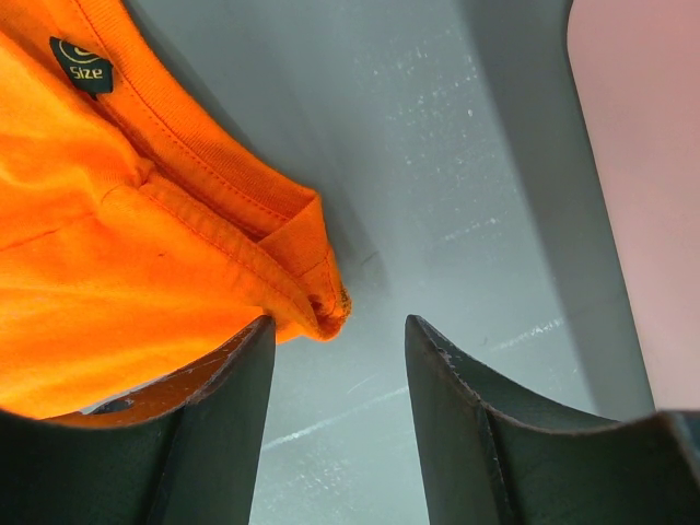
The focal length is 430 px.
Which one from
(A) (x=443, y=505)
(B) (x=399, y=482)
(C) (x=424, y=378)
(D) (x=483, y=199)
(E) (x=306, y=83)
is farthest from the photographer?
(B) (x=399, y=482)

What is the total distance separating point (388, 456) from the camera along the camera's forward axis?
0.213 m

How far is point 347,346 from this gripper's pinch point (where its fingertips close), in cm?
3.5

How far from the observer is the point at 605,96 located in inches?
4.74

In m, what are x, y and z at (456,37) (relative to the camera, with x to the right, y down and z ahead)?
(0.033, -0.071, 0.131)

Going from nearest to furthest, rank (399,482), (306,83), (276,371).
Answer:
(306,83), (276,371), (399,482)

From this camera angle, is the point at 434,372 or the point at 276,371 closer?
the point at 434,372

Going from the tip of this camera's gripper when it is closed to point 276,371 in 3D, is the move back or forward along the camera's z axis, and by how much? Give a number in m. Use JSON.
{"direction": "forward", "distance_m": 0.036}

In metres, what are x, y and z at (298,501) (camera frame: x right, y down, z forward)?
(-0.027, 0.124, 0.225)

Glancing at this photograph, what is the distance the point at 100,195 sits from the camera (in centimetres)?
13.0

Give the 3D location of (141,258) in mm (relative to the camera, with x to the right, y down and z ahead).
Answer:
(-68, -2, 139)

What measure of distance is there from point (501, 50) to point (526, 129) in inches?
1.07

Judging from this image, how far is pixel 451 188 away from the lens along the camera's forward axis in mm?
153

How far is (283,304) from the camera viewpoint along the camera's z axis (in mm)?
147

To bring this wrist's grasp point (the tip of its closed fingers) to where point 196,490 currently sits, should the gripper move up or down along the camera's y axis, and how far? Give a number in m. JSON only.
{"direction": "down", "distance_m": 0.018}

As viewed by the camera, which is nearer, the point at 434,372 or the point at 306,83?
the point at 434,372

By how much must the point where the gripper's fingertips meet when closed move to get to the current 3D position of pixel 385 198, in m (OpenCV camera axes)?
(0.016, -0.044, 0.004)

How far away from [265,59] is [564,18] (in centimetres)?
9.3

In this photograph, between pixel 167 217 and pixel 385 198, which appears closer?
pixel 167 217

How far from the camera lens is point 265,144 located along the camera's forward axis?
143 mm

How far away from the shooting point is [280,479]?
0.217 meters

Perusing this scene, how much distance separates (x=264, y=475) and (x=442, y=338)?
0.144m

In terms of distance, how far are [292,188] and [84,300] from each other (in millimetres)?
82

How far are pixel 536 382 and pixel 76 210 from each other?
7.74 inches

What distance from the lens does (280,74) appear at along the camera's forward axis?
133mm

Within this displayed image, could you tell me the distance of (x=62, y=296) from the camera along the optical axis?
0.146 metres

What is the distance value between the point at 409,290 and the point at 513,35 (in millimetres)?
94
